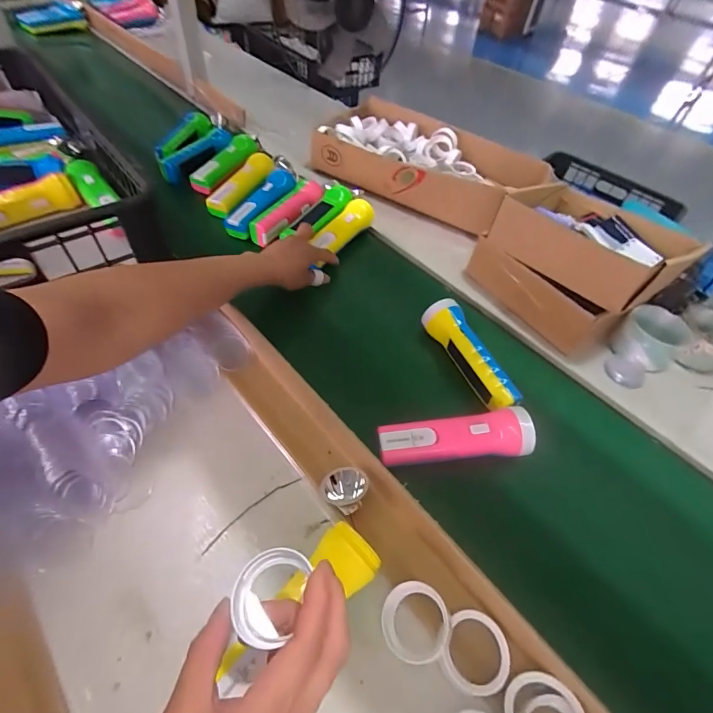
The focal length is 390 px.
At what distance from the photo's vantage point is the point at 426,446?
0.406 meters

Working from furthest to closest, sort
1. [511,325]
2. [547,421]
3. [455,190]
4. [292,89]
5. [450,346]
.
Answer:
[292,89] → [455,190] → [511,325] → [450,346] → [547,421]

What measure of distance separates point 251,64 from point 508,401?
116.5 centimetres

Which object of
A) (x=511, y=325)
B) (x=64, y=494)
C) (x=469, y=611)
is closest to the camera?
(x=469, y=611)

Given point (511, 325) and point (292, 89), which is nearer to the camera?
point (511, 325)

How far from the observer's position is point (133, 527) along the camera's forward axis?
0.356 meters

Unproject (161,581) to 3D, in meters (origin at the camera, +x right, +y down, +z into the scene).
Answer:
(-0.164, 0.190, 0.332)

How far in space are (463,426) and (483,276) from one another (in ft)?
0.914

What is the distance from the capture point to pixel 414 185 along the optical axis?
691 millimetres

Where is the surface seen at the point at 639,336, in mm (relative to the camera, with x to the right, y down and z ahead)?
(377, -26, 525)

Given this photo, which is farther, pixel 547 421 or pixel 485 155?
pixel 485 155

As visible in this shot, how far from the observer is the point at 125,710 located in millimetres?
283

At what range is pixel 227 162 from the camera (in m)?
0.704

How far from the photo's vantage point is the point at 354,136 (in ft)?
2.472

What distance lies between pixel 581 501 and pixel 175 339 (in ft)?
1.577

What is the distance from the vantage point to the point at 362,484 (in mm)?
360

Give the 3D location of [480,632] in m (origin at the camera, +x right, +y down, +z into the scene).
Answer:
(0.100, 0.222, 0.317)

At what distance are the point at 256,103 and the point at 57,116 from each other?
582 mm

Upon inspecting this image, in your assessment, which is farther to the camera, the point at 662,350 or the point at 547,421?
the point at 662,350

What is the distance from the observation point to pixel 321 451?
41.6 centimetres

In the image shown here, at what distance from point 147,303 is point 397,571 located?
31.9cm

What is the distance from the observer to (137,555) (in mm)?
342

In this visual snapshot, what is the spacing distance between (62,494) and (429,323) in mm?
432
